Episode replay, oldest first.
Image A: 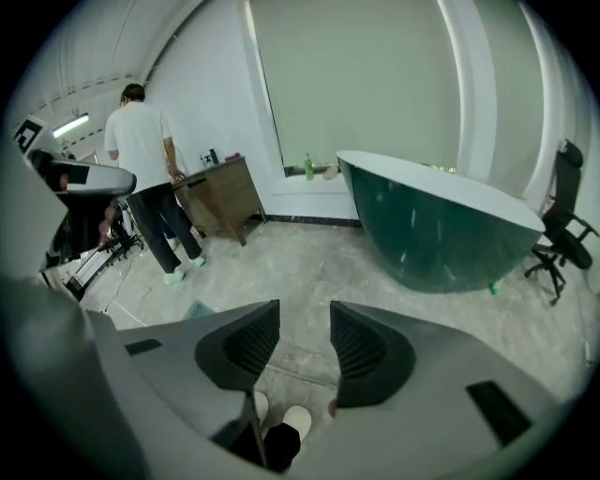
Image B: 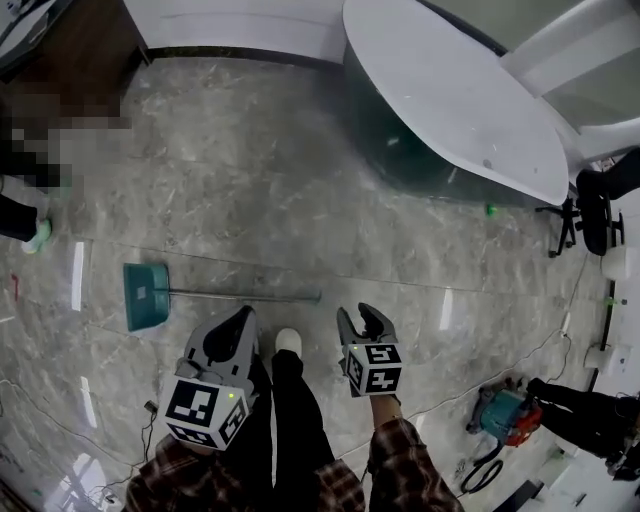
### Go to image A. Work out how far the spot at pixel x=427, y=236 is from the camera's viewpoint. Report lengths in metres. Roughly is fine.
0.4

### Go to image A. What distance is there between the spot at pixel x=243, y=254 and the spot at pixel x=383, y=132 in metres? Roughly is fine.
1.6

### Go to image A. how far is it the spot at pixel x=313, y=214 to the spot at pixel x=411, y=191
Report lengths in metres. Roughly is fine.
1.1

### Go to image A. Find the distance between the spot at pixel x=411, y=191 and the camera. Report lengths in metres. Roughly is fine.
0.3

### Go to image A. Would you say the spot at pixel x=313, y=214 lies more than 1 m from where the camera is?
Yes.

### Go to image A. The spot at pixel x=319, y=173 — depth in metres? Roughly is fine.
1.3

